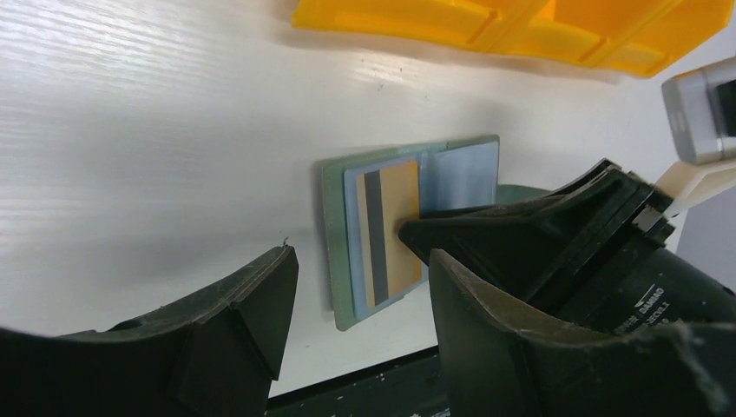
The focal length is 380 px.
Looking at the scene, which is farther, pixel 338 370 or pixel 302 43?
pixel 338 370

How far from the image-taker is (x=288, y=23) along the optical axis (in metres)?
0.184

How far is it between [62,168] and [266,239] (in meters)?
0.092

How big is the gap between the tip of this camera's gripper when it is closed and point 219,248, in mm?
84

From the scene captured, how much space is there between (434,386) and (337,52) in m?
0.277

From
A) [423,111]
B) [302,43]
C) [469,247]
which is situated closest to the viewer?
[302,43]

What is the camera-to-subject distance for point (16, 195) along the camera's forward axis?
5.57 inches

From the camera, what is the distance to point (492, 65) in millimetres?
273

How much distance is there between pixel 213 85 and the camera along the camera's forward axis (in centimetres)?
17.1

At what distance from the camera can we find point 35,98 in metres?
0.138

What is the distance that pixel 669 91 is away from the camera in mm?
175

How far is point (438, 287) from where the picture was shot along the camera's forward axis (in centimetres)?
12.5

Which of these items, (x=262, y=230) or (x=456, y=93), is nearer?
(x=262, y=230)

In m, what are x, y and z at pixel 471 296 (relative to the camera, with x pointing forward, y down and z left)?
(0.092, 0.020, -0.024)

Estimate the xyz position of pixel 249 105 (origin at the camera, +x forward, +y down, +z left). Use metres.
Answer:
(0.182, -0.052, 0.060)

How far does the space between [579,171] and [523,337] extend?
1.227ft

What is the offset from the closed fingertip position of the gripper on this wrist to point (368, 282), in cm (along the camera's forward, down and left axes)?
(8.9, 2.8, -0.2)

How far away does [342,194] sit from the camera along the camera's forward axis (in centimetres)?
21.7

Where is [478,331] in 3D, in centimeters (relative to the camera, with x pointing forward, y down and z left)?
(7.7, 2.4, -2.2)

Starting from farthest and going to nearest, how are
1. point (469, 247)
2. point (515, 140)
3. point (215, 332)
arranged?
point (515, 140) > point (469, 247) > point (215, 332)

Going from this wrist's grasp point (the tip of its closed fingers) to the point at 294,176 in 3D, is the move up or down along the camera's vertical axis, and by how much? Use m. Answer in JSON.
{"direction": "up", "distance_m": 0.036}

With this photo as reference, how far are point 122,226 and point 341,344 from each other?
0.151 meters

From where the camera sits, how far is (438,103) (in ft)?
0.826

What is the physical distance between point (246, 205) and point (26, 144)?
87 mm

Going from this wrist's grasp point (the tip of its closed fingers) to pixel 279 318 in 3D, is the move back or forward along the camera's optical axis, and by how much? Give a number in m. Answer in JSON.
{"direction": "back", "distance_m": 0.024}

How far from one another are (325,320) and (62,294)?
136mm
